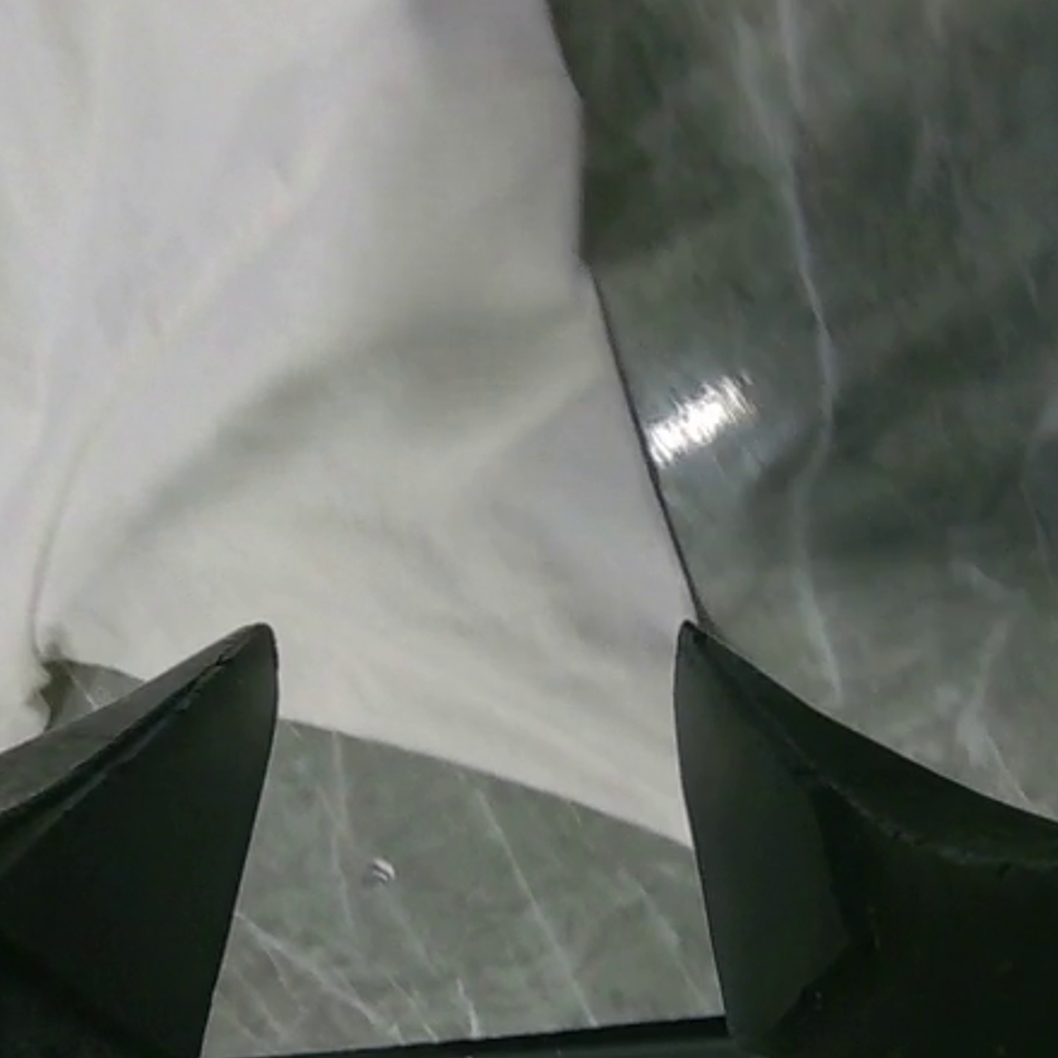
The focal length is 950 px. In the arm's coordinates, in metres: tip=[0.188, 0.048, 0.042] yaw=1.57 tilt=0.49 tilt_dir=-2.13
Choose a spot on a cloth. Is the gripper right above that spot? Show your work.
Cloth: pixel (157, 308)
Going straight down, the gripper lands at: (555, 533)
Error right in the picture ≈ -0.084 m
Error up in the picture ≈ 0.031 m
Picture right, in the arm's axes = (cos(yaw), sin(yaw)) = (cos(1.57), sin(1.57)) = (0.001, 1.000)
Picture up, in the arm's axes = (-sin(yaw), cos(yaw)) = (-1.000, 0.001)
Move = error right · picture right + error up · picture up = -0.084 · (0.001, 1.000) + 0.031 · (-1.000, 0.001) = (-0.031, -0.084) m
New position = tip + move = (0.188, 0.048) + (-0.031, -0.084) = (0.157, -0.036) m
Length of the move = √((-0.031)² + (-0.084)²) = 0.090 m
Lined up (within 0.02 m)? 0.090 ≥ 0.02, so no
